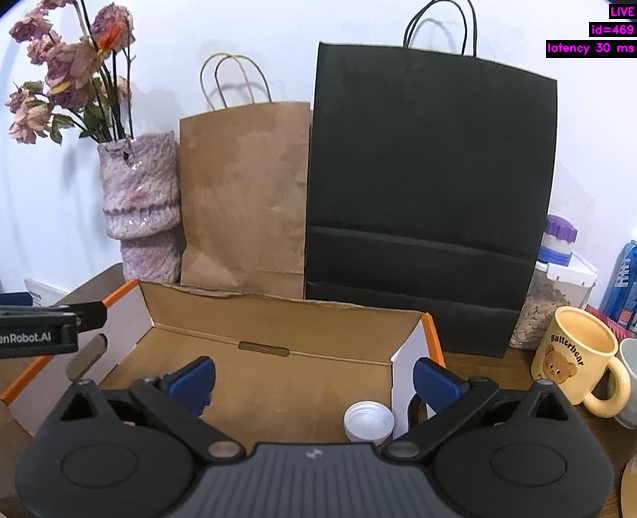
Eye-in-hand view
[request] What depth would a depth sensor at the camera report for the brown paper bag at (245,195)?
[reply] Around 37.4 centimetres
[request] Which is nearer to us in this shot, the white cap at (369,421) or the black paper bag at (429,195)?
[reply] The white cap
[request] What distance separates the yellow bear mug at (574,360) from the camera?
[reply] Around 21.6 centimetres
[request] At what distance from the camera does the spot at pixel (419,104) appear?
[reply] Around 25.4 centimetres
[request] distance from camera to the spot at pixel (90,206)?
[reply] Around 54.7 centimetres
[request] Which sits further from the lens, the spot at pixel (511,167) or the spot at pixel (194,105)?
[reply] The spot at pixel (194,105)
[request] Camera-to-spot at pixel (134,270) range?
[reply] Around 41.5 centimetres
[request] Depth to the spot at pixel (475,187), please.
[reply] Around 26.5 centimetres
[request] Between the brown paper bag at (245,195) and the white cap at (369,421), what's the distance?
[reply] Around 29.4 centimetres
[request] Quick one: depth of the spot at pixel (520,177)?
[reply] Around 24.6 centimetres
